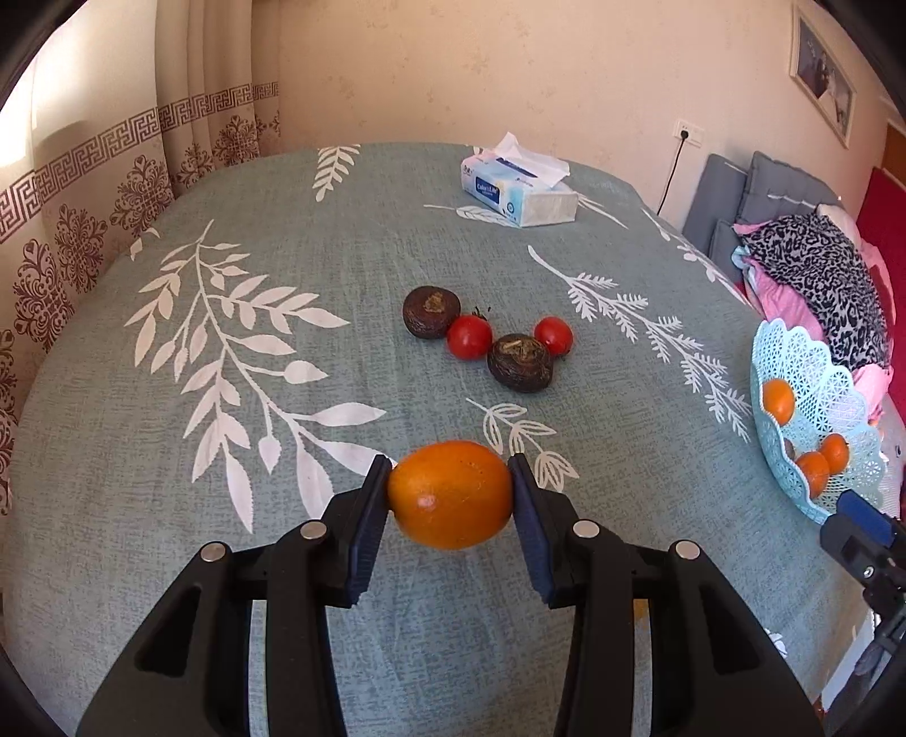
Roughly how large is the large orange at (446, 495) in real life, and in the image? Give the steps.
Real size ≈ 3.8 cm
Edge pixels: (389, 504), (511, 486)
Size in pixels = √((511 - 389)² + (504 - 486)²) = 123 px
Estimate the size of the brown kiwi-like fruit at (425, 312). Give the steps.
Real size ≈ 3.7 cm
Edge pixels: (402, 312), (460, 312)
Size in pixels = 460 - 402 = 58 px
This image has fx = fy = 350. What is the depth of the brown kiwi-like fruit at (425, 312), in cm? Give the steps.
Depth = focal length · real size / size in pixels = 350 · 3.7 / 58 = 22.3 cm
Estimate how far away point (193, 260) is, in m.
0.263
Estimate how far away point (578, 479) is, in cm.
17.6
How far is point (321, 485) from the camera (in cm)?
16.0
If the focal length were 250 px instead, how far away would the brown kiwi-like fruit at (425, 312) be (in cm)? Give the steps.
Depth = focal length · real size / size in pixels = 250 · 3.7 / 58 = 15.9 cm
